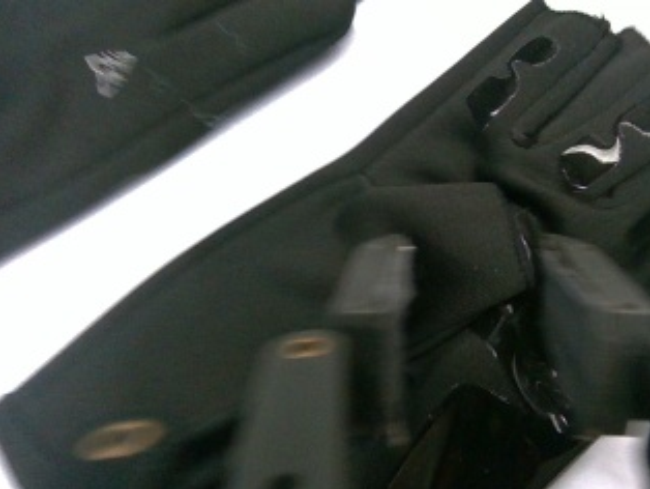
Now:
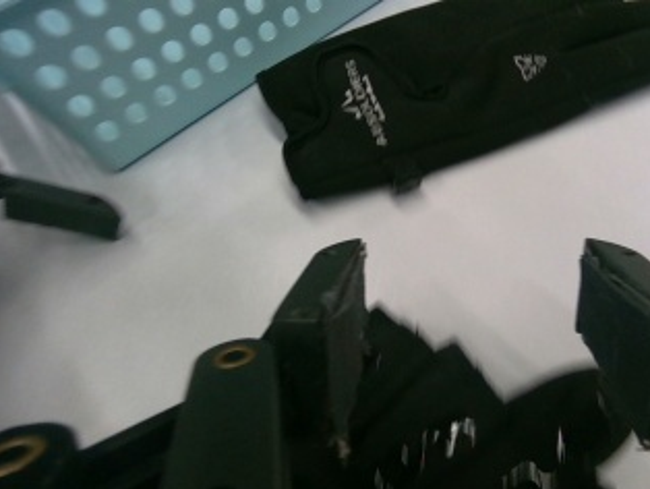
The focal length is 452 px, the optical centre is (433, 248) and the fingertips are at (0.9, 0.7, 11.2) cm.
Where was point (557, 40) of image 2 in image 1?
[152, 20]
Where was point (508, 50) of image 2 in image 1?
[76, 48]
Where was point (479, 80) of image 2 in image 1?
[34, 107]
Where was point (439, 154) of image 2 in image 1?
out of view
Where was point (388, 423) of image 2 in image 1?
out of view
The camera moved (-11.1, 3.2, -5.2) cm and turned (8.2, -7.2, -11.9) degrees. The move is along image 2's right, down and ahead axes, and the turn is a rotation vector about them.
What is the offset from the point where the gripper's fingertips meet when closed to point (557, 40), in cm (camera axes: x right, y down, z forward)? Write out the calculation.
Match in image 1: (152, 20)
Lens distortion: small
Corrected for the turn = (152, 20) rotated by (-8.2, 7.2, 11.9) degrees = (279, 66)
Shift in x = 279 - 557 = -278 px
Pixels from centre = 279 - 433 = -154 px
Depth = (focal length * move right - pixels from centre * move ahead) / shift = (452 * (-11.1) - (-154) * (-5.2)) / (-278) = (-5017.2 - 800.8) / (-278) = -5818 / (-278) = 20.9 cm
Right of the camera = (x - centre x) * depth / focal length = (557 - 433) * 20.9 / 452 = 5.7 cm
Down from the camera = (y - centre y) * depth / focal length = (40 - 248) * 20.9 / 452 = -9.6 cm
Offset = (right, down, depth) - fingertips = (5.7, -9.6, 20.9) - (0.9, 0.7, 11.2) = (4.8, -10.3, 9.7) cm
Is that point where the fingertips would close? no
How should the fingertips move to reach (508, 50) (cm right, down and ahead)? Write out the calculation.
Match in image 1: (76, 48)
Lens distortion: small
Corrected for the turn = (76, 48) rotated by (-8.2, 7.2, 11.9) degrees = (211, 79)
Shift in x = 211 - 508 = -297 px
Pixels from centre = 211 - 433 = -222 px
Depth = (focal length * move right - pixels from centre * move ahead) / shift = (452 * (-11.1) - (-222) * (-5.2)) / (-297) = (-5017.2 - 1154.4) / (-297) = -6171.6 / (-297) = 20.8 cm
Right of the camera = (x - centre x) * depth / focal length = (508 - 433) * 20.8 / 452 = 3.5 cm
Down from the camera = (y - centre y) * depth / focal length = (50 - 248) * 20.8 / 452 = -9.1 cm
Offset = (right, down, depth) - fingertips = (3.5, -9.1, 20.8) - (0.9, 0.7, 11.2) = (2.6, -9.8, 9.6) cm
Is that point where the fingertips would close? no
